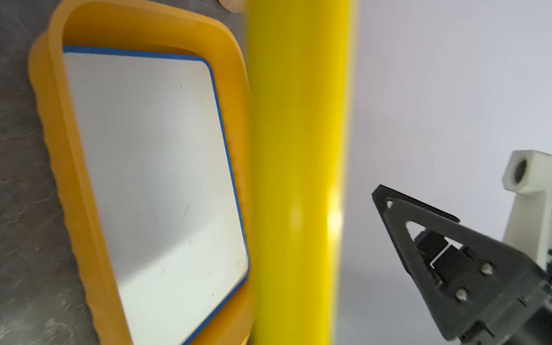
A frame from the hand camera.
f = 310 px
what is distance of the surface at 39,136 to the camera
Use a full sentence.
From the viewpoint of this photo, the surface at 39,136 is 0.261 m away.
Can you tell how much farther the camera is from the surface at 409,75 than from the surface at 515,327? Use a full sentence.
From the viewpoint, the surface at 409,75 is farther than the surface at 515,327 by approximately 0.377 m.
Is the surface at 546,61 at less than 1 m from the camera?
yes
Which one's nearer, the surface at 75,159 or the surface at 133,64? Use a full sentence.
Of the surface at 75,159 and the surface at 133,64, nearest the camera position is the surface at 75,159.
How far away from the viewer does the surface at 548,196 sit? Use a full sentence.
Relative to the camera, the surface at 548,196 sits at a depth of 0.194 m.
